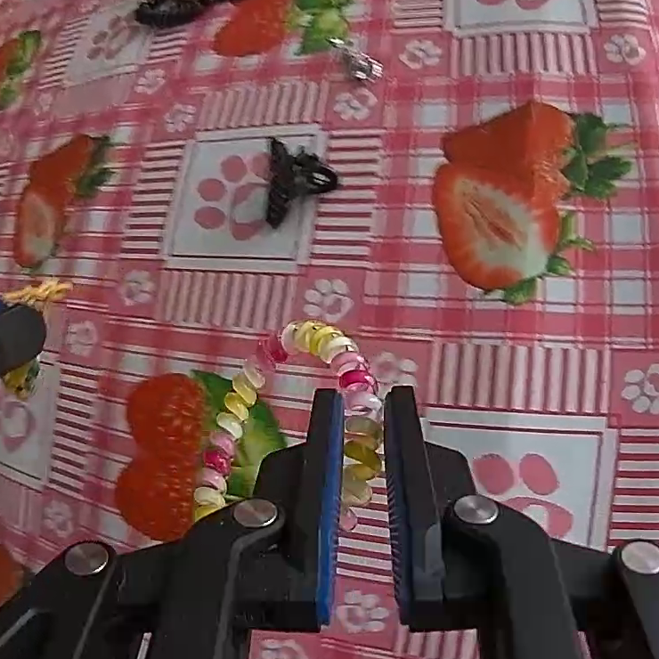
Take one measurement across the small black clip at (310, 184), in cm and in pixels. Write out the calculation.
True size ≈ 2.8 cm
Edge pixels: (270, 183), (336, 186)
Apparent size = √((336 - 270)² + (186 - 183)²) = 66 px
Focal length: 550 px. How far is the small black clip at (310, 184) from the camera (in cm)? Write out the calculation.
Depth = focal length × true size / apparent size = 550 × 2.8 / 66 = 23.3 cm
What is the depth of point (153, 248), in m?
0.25
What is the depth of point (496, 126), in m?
0.22
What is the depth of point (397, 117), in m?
0.24
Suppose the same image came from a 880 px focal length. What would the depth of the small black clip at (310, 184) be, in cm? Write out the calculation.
Depth = focal length × true size / apparent size = 880 × 2.8 / 66 = 37.3 cm
